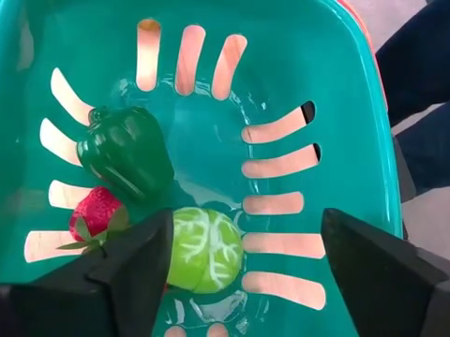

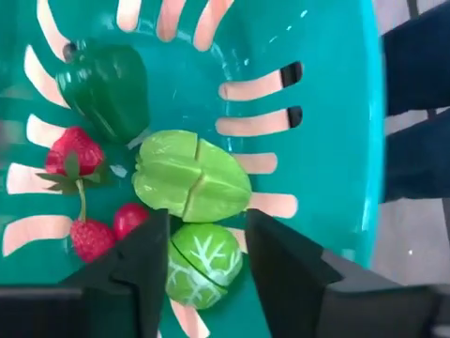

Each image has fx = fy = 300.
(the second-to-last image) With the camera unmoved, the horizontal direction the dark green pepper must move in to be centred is right.
